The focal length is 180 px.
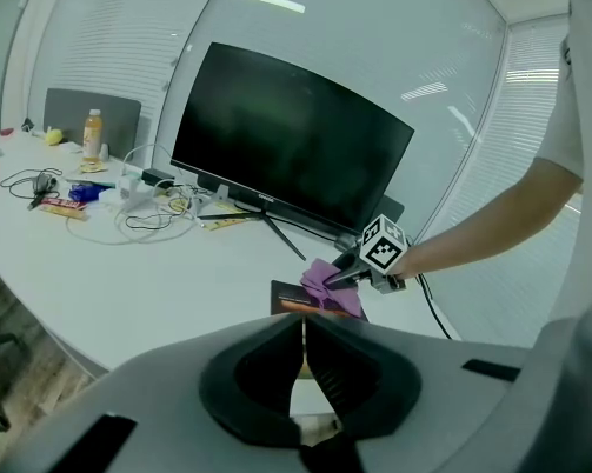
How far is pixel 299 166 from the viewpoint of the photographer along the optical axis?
0.444 meters

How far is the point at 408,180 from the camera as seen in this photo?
0.653 m

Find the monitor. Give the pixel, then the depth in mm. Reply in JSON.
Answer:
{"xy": [288, 137], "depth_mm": 410}

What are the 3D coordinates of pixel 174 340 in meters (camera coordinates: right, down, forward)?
(-0.166, 0.144, 0.201)

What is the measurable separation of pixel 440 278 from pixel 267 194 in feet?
2.582

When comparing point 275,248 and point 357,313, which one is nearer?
point 357,313

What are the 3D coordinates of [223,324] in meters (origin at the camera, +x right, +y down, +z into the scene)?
(-0.115, 0.138, 0.257)

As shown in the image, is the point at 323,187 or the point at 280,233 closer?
the point at 323,187

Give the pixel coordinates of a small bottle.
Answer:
[92,134]

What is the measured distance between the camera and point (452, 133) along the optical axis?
545mm

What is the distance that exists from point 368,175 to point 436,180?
19.04 inches

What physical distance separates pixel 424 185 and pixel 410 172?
10.5cm

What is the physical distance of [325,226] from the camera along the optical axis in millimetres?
697

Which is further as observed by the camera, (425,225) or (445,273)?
(425,225)

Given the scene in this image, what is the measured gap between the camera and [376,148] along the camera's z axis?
16.53 inches

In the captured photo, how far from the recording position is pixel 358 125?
1.292 feet

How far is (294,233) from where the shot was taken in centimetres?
62.8

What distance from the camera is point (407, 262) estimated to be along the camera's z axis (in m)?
0.318

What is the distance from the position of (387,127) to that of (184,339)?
62.0 cm
